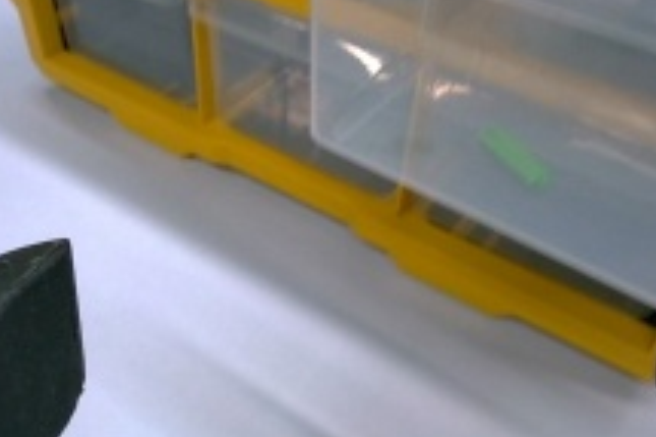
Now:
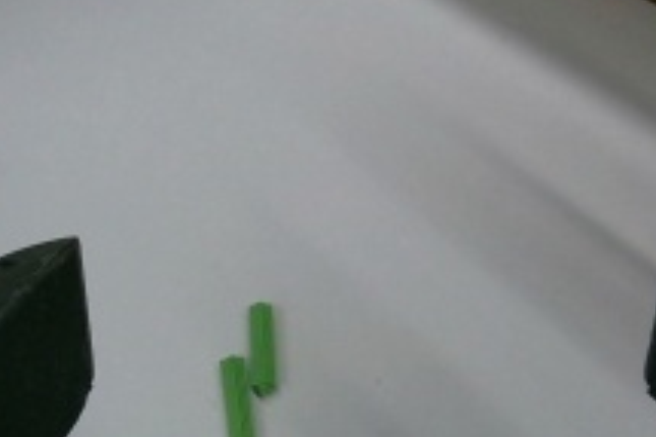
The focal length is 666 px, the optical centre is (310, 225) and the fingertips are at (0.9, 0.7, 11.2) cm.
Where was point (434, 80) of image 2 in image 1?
[147, 292]
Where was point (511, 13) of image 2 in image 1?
[209, 230]
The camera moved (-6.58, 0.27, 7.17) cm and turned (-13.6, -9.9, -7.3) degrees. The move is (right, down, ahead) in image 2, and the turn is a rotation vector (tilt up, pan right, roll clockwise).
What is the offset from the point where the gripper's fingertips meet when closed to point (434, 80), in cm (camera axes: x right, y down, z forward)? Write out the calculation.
Match in image 1: (147, 292)
Lens distortion: small
Without the rotation = (147, 292) rotated by (13.6, 9.9, 7.3) degrees = (268, 120)
Parallax in x = 268 - 434 = -166 px
Pixels from centre = 268 - 310 = -42 px
Depth = (focal length · move right - pixels from centre · move ahead) / parallax = (666 · (-6.58) - (-42) · 7.17) / (-166) = (-4382.28 - (-301.14)) / (-166) = -4081.14 / (-166) = 24.6 cm
Right of the camera = (x - centre x) · depth / focal length = (434 - 310) · 24.6 / 666 = 4.6 cm
Down from the camera = (y - centre y) · depth / focal length = (80 - 225) · 24.6 / 666 = -5.4 cm
Offset = (right, down, depth) - fingertips = (4.6, -5.4, 24.6) - (0.9, 0.7, 11.2) = (3.7, -6.1, 13.4) cm
Is that point where the fingertips would close? no
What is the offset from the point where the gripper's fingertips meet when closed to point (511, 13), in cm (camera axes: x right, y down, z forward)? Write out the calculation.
Match in image 1: (209, 230)
Lens distortion: small
Without the rotation = (209, 230) rotated by (13.6, 9.9, 7.3) degrees = (334, 64)
Parallax in x = 334 - 511 = -177 px
Pixels from centre = 334 - 310 = 24 px
Depth = (focal length · move right - pixels from centre · move ahead) / parallax = (666 · (-6.58) - 24 · 7.17) / (-177) = (-4382.28 - 172.08) / (-177) = -4554.36 / (-177) = 25.7 cm
Right of the camera = (x - centre x) · depth / focal length = (511 - 310) · 25.7 / 666 = 7.8 cm
Down from the camera = (y - centre y) · depth / focal length = (13 - 225) · 25.7 / 666 = -8.2 cm
Offset = (right, down, depth) - fingertips = (7.8, -8.2, 25.7) - (0.9, 0.7, 11.2) = (6.9, -8.9, 14.5) cm
Is that point where the fingertips would close? no
